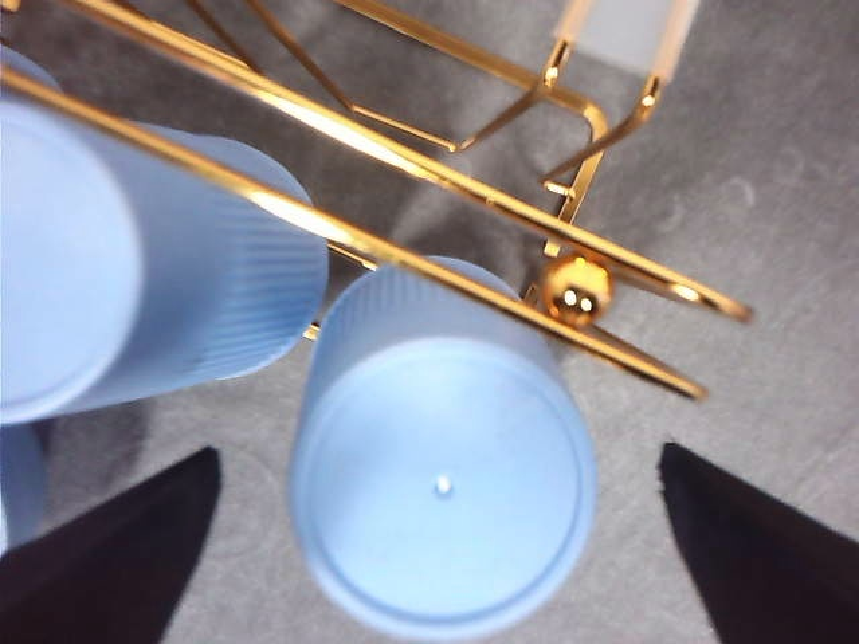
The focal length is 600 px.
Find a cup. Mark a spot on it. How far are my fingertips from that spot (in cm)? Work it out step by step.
Where the fingertips would meet: at (445, 465), depth ≈ 12.3 cm
Cup: at (443, 475), depth ≈ 10.9 cm
Forward = object depth - fingertip depth = 10.9 - 12.3 = -1.4 cm
Right of the fingertips ≈ 0.0 cm
Down from the fingertips ≈ -0.2 cm
Straight-line distance = √(forward² + right² + down²) = √((-1.4)² + 0.0² + (-0.2)²) = 1.4 cm
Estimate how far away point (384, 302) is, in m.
0.130
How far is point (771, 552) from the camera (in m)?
0.087
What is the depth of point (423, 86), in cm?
23.5
